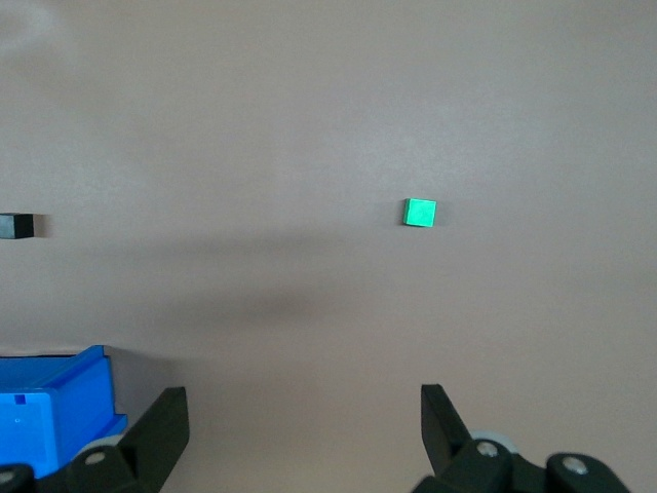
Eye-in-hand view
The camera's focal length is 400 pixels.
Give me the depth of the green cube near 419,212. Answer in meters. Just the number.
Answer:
0.539
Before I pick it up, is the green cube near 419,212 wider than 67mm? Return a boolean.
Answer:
False
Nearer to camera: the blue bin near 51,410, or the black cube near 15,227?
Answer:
blue bin
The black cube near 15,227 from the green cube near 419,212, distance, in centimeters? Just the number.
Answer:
57.4
